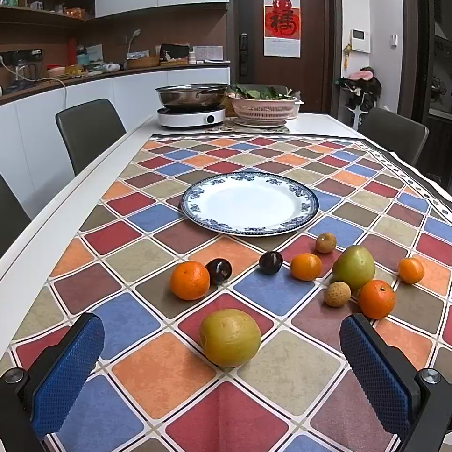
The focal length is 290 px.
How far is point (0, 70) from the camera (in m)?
1.03
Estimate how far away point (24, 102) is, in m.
0.91
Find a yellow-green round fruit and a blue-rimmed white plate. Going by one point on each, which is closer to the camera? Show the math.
Yellow-green round fruit: pixel (229, 333), depth ≈ 20.6 cm
Blue-rimmed white plate: pixel (249, 204), depth ≈ 45.8 cm
Depths: 20.6 < 45.8
Closer: yellow-green round fruit
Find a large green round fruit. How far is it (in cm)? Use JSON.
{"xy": [353, 267], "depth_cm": 27.1}
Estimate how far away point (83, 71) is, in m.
1.75
